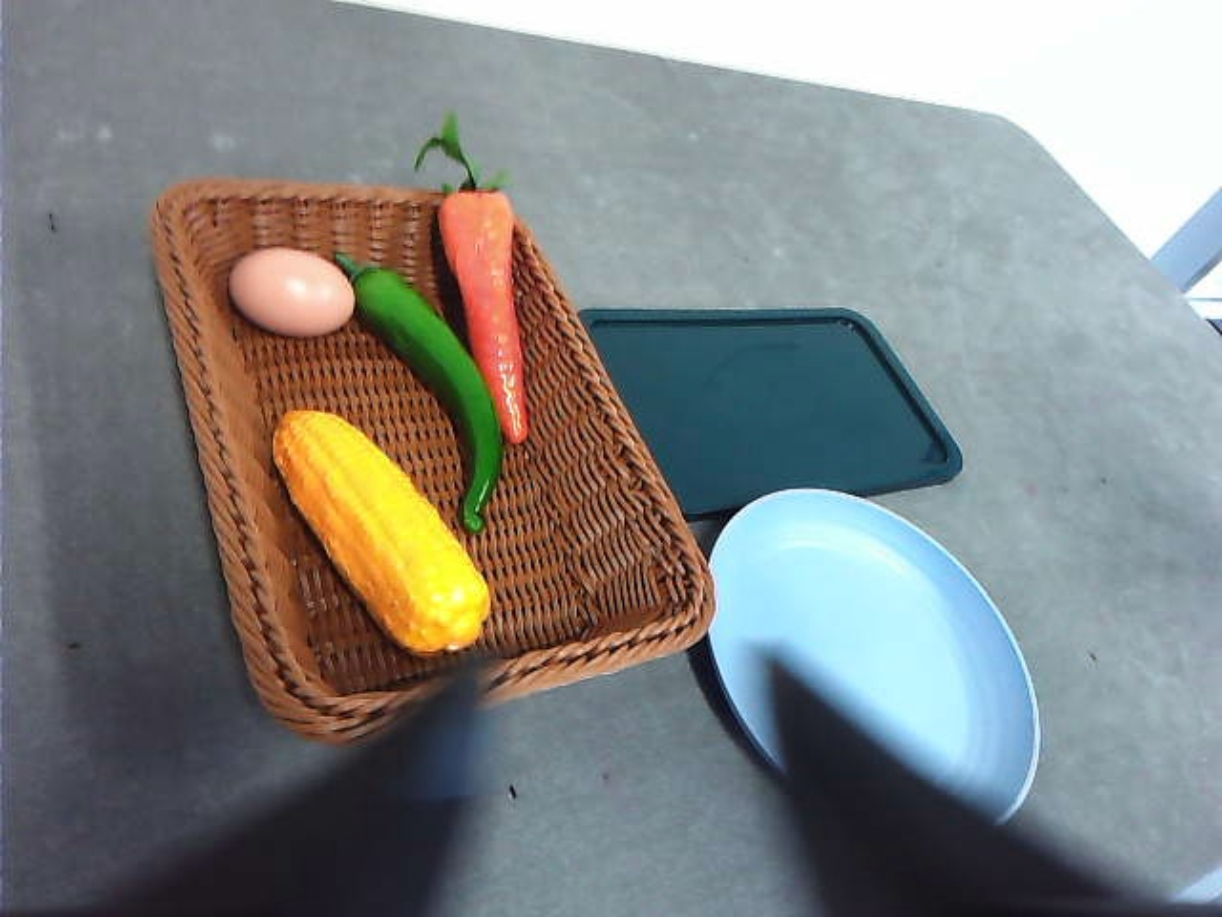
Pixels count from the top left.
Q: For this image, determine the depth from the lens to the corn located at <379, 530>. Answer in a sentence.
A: The z-distance from the camera to the corn located at <379, 530> is 35.5 centimeters.
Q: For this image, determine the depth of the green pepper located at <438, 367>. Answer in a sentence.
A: The z-distance from the camera to the green pepper located at <438, 367> is 45.2 centimeters.
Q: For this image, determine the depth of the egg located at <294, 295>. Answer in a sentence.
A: The z-distance from the camera to the egg located at <294, 295> is 43.6 centimeters.
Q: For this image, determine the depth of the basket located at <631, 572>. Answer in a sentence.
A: The z-distance from the camera to the basket located at <631, 572> is 41.7 centimeters.
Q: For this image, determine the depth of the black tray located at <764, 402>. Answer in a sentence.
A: The z-distance from the camera to the black tray located at <764, 402> is 59.0 centimeters.
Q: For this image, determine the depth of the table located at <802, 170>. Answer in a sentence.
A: The z-distance from the camera to the table located at <802, 170> is 83.2 centimeters.
